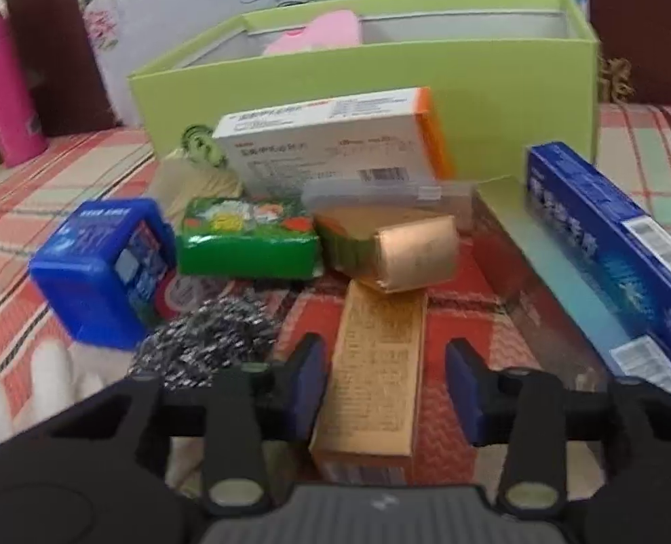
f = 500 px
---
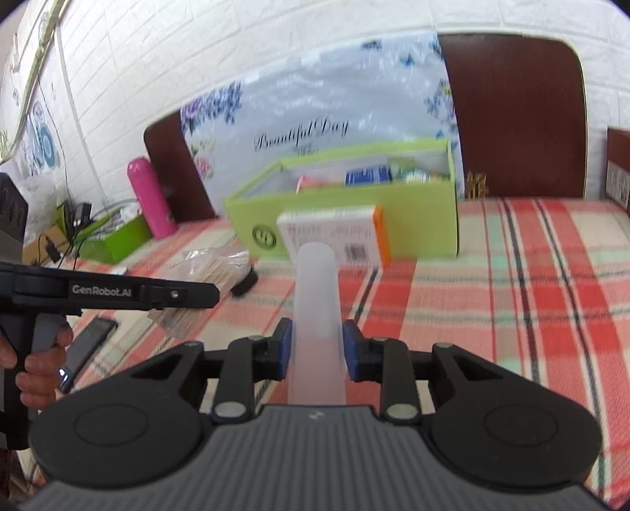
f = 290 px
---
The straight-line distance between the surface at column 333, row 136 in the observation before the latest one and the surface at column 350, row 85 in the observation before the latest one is 3.3cm.
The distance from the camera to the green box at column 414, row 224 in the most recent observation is 27.6cm.
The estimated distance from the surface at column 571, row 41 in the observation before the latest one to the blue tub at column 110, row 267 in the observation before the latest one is 22.5cm.
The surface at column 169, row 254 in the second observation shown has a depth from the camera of 50.1cm.
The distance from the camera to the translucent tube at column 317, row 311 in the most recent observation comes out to 13.8cm.
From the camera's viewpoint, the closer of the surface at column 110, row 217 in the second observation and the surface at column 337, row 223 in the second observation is the surface at column 337, row 223 in the second observation.
